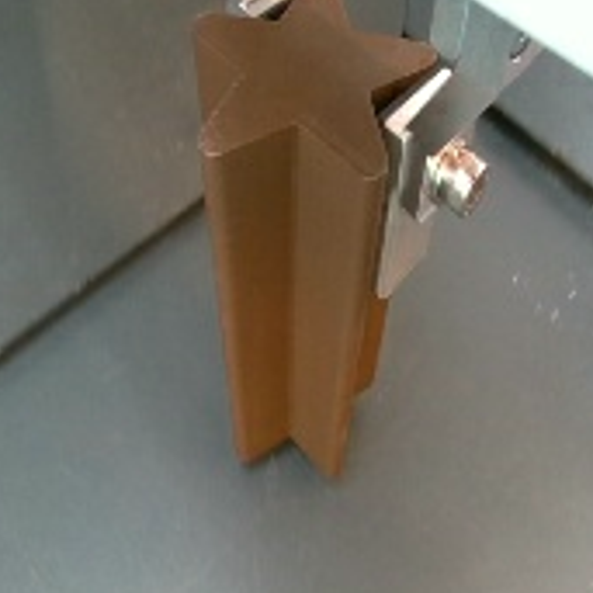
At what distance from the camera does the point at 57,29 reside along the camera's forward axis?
204 mm

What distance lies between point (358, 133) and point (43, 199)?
14.1cm

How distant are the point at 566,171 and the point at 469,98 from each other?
17.1 centimetres

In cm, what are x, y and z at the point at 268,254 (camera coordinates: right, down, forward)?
(-0.7, -0.8, 13.4)

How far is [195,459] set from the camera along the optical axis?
0.629ft

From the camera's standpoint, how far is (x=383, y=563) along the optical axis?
177 mm

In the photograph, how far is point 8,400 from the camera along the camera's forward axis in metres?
0.200

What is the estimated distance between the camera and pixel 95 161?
0.703 ft

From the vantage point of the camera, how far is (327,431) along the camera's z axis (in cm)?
16.9

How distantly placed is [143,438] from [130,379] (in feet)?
0.066

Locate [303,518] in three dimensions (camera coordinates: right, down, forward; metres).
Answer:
(0.002, 0.057, 0.184)

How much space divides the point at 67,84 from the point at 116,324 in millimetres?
71

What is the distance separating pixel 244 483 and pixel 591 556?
0.119m

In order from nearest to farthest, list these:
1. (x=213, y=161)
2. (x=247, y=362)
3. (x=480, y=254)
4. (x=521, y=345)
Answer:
(x=213, y=161), (x=247, y=362), (x=521, y=345), (x=480, y=254)

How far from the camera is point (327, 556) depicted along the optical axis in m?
0.178

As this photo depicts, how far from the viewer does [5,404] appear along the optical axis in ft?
0.653

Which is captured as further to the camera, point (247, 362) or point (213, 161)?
point (247, 362)

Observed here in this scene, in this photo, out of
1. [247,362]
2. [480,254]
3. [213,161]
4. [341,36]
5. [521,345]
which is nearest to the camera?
[213,161]

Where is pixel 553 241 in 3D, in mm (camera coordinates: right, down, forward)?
(116, -19, 245)

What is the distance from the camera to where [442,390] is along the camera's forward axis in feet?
0.682

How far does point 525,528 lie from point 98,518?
0.477 feet

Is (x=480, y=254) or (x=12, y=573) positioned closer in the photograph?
(x=12, y=573)

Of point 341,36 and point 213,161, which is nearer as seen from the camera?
point 213,161
